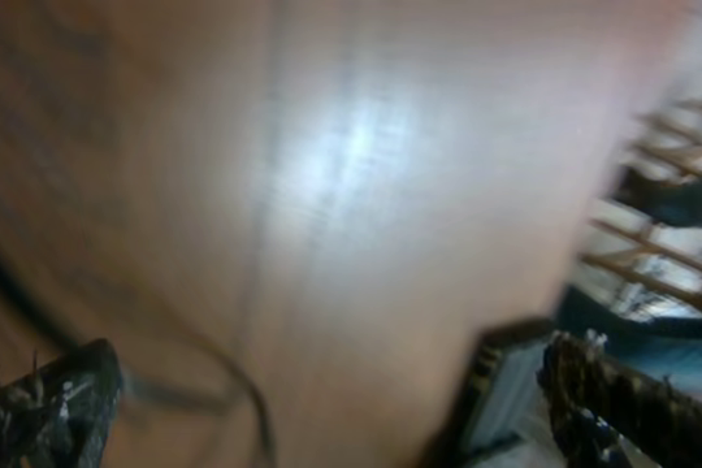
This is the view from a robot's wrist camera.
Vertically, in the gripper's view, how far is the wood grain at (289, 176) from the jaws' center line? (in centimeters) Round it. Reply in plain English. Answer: The vertical component of the wood grain at (289, 176)'s offset from the gripper axis, in the wrist image, is 2 cm up.
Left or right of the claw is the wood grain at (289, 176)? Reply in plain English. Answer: To center on the wood grain at (289, 176), the arm must translate left.
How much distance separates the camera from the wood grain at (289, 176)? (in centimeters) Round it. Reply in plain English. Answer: From the viewpoint of this photo, the wood grain at (289, 176) is 17 cm away.
